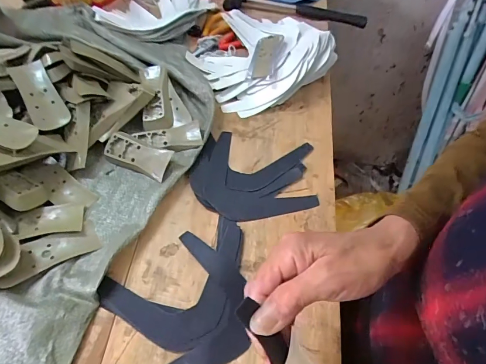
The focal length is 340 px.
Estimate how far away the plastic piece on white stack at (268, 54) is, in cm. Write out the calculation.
Edge pixels: (273, 35), (257, 78)
True size ≈ 7.6 cm
Size in the image = √((273 - 257)² + (78 - 35)²) = 46 px
Distance from the camera = focal length · true size / size in the image = 340 · 7.6 / 46 = 56.2 cm
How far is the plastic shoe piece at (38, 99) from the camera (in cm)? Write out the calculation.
Edge pixels: (25, 64), (56, 129)
True size ≈ 9.5 cm
Size in the image = √((56 - 25)² + (129 - 64)²) = 72 px
Distance from the camera = focal length · true size / size in the image = 340 · 9.5 / 72 = 44.9 cm
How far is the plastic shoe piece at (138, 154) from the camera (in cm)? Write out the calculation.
Edge pixels: (106, 143), (166, 167)
True size ≈ 8.8 cm
Size in the image = √((166 - 106)² + (167 - 143)²) = 65 px
Distance from the camera = focal length · true size / size in the image = 340 · 8.8 / 65 = 46.0 cm
